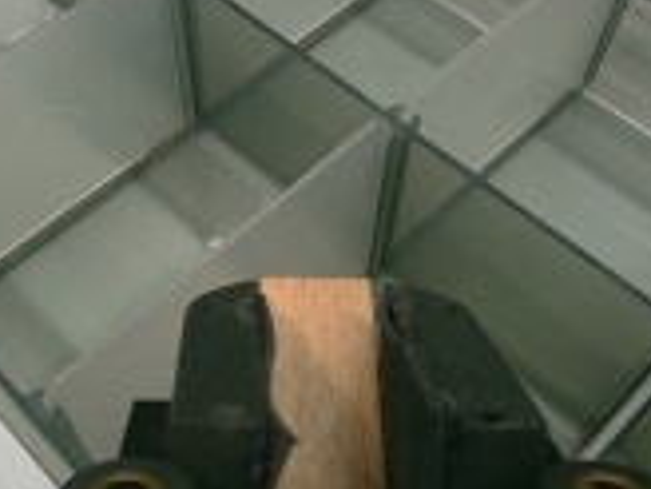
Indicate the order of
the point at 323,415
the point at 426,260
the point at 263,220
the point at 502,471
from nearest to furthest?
the point at 502,471 < the point at 323,415 < the point at 263,220 < the point at 426,260

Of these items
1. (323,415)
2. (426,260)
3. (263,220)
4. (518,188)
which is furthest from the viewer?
(518,188)

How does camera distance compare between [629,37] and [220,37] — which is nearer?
[220,37]

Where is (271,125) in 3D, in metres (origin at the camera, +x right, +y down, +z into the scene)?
(-0.010, -0.021, 0.152)

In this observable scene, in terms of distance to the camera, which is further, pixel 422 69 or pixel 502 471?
pixel 422 69

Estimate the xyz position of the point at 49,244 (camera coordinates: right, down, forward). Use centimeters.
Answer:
(-5.2, 0.0, 15.8)

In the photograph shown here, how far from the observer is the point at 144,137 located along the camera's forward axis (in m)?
0.164

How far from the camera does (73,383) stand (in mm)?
101

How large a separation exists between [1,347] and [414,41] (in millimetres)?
107

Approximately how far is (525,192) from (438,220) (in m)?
0.042

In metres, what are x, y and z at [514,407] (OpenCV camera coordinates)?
(0.014, 0.013, 0.068)

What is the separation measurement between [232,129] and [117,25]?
32 mm

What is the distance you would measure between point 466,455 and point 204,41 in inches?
4.09

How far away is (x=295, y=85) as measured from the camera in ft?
0.455

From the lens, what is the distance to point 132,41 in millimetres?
146

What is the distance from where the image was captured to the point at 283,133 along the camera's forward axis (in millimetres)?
151

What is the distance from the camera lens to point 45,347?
147 millimetres

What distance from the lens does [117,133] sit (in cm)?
15.7

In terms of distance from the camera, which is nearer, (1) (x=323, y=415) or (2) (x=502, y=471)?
(2) (x=502, y=471)

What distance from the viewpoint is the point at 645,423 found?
5.07 inches

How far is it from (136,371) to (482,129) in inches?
3.16

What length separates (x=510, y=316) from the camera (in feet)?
0.451

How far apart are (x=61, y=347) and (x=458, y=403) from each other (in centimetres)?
9.8
